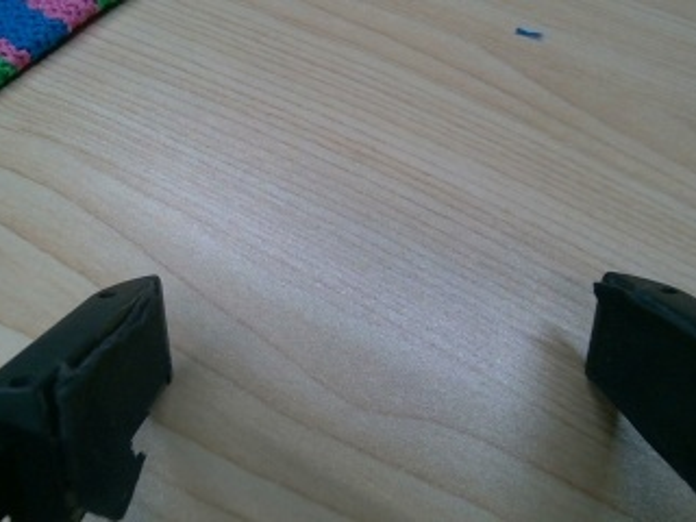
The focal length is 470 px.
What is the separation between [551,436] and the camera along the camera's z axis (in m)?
0.094

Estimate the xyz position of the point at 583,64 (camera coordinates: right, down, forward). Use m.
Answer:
(0.072, -0.060, 0.145)

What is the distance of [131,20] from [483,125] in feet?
0.382

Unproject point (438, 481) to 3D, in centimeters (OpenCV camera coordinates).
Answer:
(1.7, 4.2, 9.0)

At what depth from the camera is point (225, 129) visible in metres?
0.129

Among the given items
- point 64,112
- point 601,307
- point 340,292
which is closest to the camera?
point 601,307

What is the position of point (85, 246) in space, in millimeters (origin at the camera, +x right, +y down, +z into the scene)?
(-63, -3, 111)

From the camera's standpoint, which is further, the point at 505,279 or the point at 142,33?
the point at 142,33

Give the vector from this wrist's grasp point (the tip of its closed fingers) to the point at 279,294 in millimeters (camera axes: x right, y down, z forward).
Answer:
(-21, -1, -6)

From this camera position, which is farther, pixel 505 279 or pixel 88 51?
pixel 88 51

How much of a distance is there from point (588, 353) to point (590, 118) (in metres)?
0.071

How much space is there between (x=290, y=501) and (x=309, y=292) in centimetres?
4.3

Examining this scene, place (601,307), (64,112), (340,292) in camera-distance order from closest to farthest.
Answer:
(601,307), (340,292), (64,112)

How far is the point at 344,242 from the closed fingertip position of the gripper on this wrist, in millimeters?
15

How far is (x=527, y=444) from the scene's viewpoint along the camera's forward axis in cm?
9.3

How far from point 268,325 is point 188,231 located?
0.032m

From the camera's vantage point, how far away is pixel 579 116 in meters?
0.134

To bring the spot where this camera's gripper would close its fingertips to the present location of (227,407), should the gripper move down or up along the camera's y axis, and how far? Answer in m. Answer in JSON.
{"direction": "down", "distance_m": 0.021}

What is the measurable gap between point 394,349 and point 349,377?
0.012 metres

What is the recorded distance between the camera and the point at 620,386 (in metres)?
0.082

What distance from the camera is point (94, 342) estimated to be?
0.064 m

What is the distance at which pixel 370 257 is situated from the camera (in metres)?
0.112

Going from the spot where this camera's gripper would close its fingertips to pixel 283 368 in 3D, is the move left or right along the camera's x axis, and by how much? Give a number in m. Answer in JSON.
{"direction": "left", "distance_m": 0.019}

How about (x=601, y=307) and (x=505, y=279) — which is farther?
(x=505, y=279)

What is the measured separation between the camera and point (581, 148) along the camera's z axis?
0.423 ft

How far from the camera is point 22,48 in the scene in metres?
0.136

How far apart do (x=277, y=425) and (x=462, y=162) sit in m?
0.080
